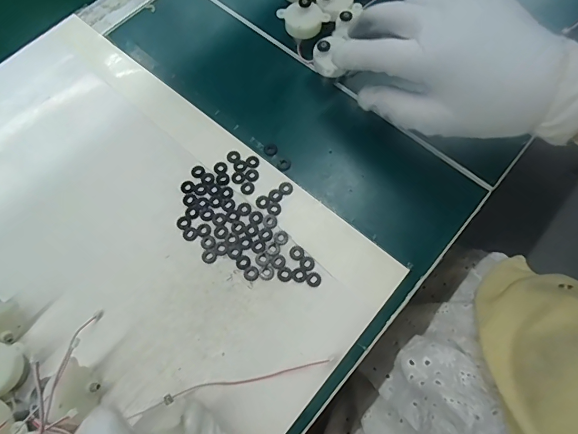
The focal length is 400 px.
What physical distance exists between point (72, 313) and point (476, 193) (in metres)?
0.309

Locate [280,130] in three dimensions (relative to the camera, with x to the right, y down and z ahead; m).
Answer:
(-0.007, -0.071, 0.331)

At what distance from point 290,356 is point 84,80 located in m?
0.288

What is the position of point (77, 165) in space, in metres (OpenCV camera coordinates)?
(-0.169, -0.041, 0.322)

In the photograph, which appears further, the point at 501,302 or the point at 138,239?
the point at 501,302

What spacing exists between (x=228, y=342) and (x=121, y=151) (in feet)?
0.578

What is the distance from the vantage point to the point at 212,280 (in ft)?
0.932

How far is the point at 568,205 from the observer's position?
20.41 inches

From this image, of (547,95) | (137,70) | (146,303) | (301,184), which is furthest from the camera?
(137,70)

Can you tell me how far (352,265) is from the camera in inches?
11.38

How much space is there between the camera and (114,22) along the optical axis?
37.4 cm

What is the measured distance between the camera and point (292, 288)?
28.0 cm

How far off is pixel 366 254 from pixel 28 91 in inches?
12.40

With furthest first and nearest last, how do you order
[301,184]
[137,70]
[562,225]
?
[562,225] → [137,70] → [301,184]

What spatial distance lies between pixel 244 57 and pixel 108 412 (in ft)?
0.968

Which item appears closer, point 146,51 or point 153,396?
point 153,396

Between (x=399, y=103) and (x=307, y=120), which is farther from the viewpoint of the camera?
(x=307, y=120)

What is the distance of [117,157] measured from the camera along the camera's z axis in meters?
0.325

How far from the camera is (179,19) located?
1.242ft

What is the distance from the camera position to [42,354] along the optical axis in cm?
26.1

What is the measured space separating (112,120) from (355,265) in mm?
231

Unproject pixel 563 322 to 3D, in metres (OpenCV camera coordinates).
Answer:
(0.225, 0.086, 0.329)

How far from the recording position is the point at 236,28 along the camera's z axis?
1.225ft
